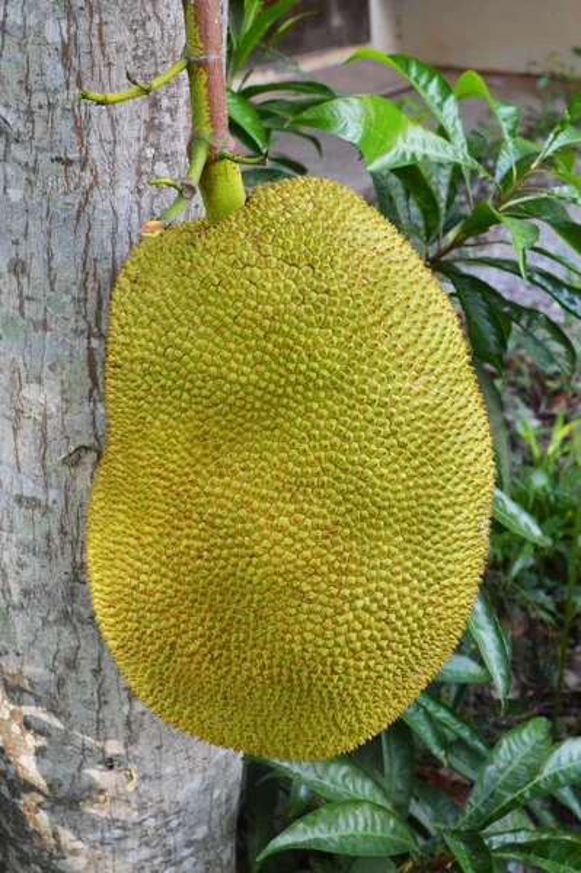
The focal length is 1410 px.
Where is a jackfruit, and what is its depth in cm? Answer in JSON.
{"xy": [289, 475], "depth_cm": 104.3}
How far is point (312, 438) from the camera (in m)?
1.04
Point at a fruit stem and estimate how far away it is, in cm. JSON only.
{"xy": [137, 89], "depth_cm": 94.2}
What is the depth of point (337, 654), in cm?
105.5
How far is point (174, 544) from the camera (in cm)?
106.2
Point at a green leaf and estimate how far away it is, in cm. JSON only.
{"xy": [383, 133], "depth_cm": 118.8}
